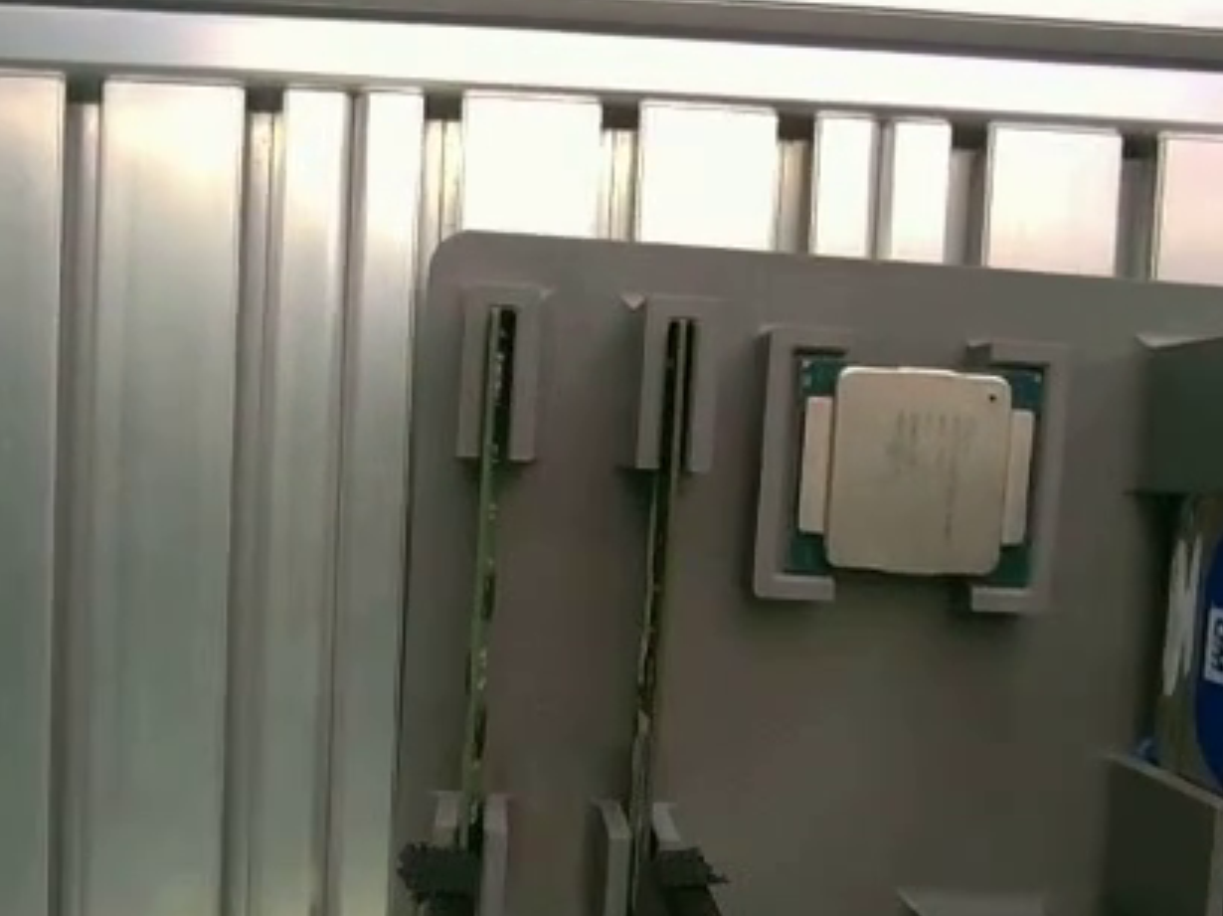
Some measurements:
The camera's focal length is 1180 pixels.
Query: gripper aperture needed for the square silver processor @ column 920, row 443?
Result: Approximately 0.038 m.
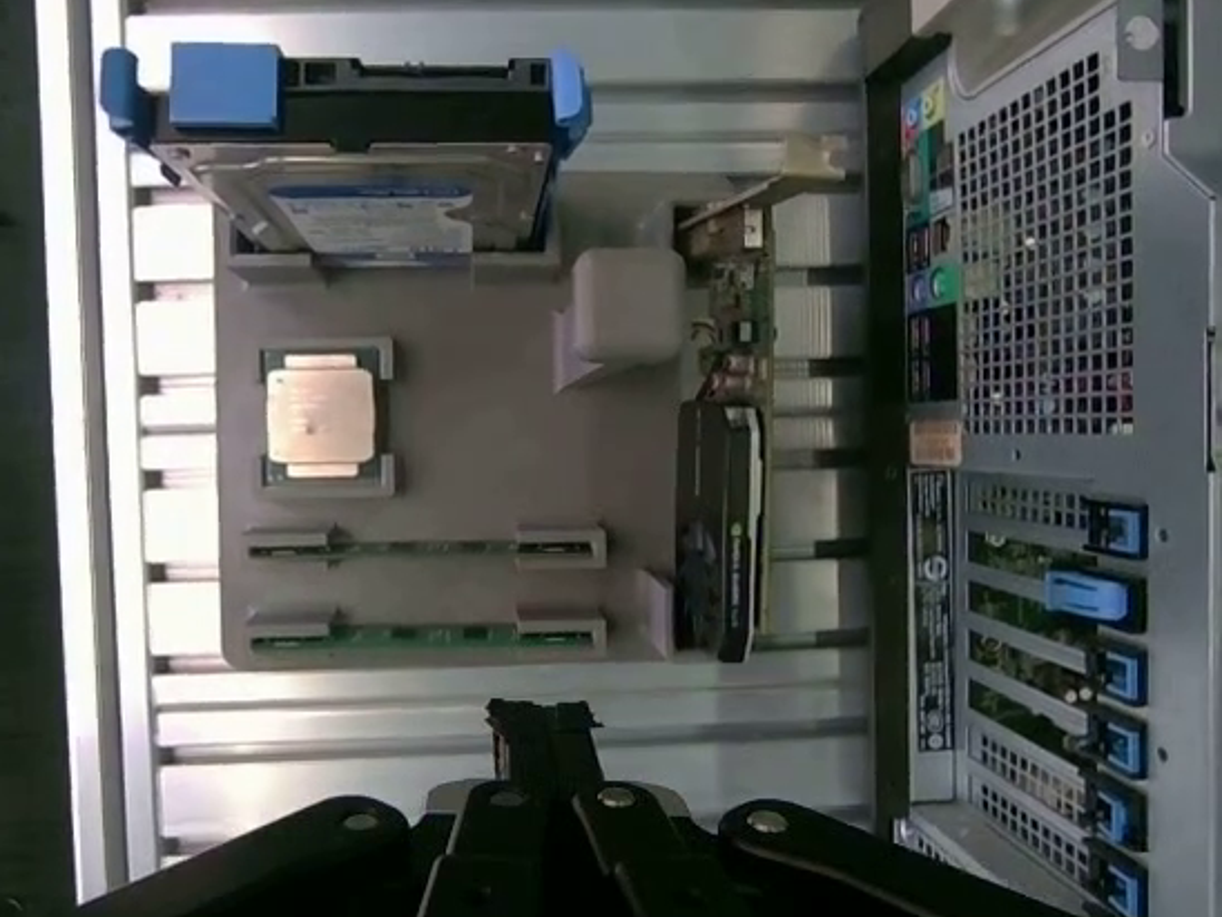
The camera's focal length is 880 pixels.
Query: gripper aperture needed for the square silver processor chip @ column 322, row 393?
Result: Approximately 0.044 m.
